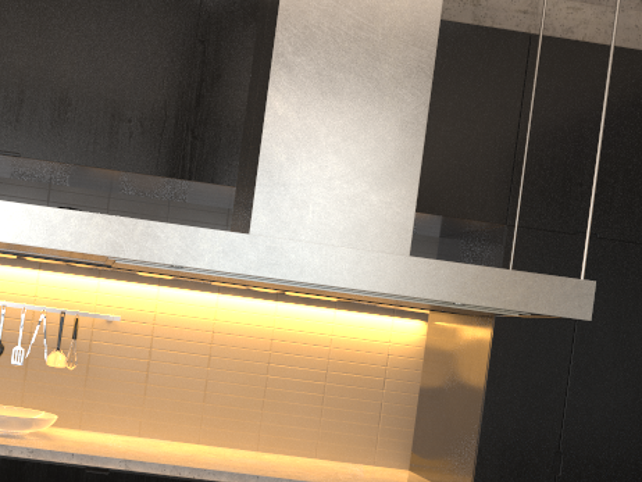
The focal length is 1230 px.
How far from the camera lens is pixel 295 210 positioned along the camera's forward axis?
2856 millimetres

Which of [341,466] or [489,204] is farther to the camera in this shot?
[341,466]

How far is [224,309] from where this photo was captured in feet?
20.7

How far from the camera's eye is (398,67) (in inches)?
115

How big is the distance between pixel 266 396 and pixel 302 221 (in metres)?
3.57

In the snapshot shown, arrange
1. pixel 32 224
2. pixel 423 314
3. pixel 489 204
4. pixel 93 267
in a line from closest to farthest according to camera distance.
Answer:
pixel 32 224, pixel 489 204, pixel 93 267, pixel 423 314

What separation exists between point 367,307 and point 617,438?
1.46m

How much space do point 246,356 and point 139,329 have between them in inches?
22.3

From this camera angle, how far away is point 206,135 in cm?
531

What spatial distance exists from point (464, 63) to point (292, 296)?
154cm

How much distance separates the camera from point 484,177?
18.1 ft

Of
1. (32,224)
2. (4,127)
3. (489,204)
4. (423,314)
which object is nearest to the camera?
(32,224)

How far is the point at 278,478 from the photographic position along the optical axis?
17.4 ft

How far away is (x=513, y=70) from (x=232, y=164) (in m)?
1.31

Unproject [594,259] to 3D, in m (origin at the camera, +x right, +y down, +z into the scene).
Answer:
(1.19, 0.08, 5.61)

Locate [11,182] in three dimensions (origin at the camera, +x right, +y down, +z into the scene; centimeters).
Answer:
(-156, -30, 612)

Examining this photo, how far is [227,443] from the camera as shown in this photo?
626cm

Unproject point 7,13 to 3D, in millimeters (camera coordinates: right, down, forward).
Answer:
(-1325, -968, 5168)

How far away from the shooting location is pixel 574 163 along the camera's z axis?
18.4ft

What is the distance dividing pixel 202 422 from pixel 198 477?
1.01m

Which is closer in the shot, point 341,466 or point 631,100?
point 631,100

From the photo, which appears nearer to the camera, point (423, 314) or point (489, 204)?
point (489, 204)

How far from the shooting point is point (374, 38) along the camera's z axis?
2.91 metres
